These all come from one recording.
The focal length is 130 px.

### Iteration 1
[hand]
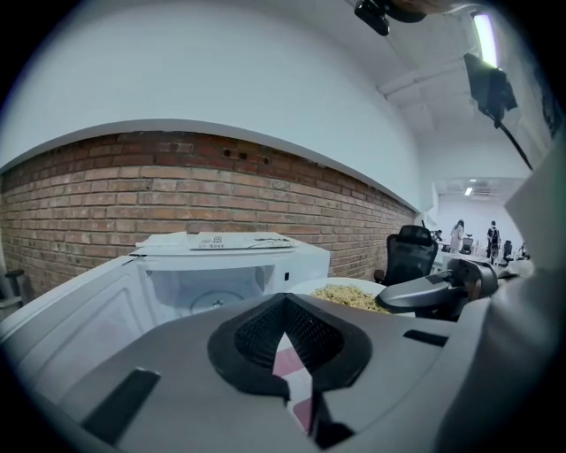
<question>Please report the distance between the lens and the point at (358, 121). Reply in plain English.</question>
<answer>The image puts the point at (358, 121) at a depth of 77.3 cm.</answer>
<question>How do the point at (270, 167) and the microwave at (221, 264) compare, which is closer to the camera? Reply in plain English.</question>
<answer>Of the point at (270, 167) and the microwave at (221, 264), the shallower in depth is the microwave at (221, 264).</answer>

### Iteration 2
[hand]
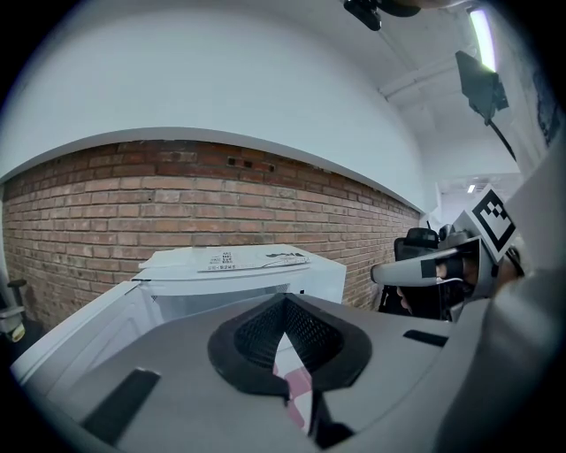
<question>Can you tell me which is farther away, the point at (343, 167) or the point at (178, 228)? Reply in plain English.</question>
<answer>Between the point at (178, 228) and the point at (343, 167), the one that lies farther from the camera is the point at (343, 167).</answer>
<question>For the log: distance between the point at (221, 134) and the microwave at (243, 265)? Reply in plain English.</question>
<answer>The 3D distance between the point at (221, 134) and the microwave at (243, 265) comes to 48.0 cm.</answer>
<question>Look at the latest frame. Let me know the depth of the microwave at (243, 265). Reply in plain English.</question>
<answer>The microwave at (243, 265) has a depth from the camera of 24.8 cm.</answer>
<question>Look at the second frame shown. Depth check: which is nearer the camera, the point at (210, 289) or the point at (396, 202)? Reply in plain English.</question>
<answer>In the comparison between the point at (210, 289) and the point at (396, 202), the closer to the camera is the point at (210, 289).</answer>
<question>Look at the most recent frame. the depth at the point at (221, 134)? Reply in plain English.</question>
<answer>Seen from the camera, the point at (221, 134) lies at a depth of 41.4 cm.</answer>
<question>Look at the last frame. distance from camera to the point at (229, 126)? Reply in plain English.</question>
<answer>The point at (229, 126) is at a depth of 40.4 cm.</answer>
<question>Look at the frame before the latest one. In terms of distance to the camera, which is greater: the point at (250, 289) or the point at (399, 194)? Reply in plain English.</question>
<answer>Of the point at (250, 289) and the point at (399, 194), the camera is farther from the point at (399, 194).</answer>
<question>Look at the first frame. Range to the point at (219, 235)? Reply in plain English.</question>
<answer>Measured from the camera, the point at (219, 235) is 35.6 cm away.</answer>
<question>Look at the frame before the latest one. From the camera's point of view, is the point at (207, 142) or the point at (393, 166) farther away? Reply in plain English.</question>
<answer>Between the point at (393, 166) and the point at (207, 142), the more distant from the lens is the point at (393, 166).</answer>
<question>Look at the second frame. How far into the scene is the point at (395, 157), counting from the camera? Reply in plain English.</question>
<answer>Along the camera's viewing axis, the point at (395, 157) is 103.7 cm out.</answer>
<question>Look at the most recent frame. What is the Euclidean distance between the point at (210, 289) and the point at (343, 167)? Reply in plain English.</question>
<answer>The point at (343, 167) lies at a distance from the point at (210, 289) of about 78.7 cm.</answer>
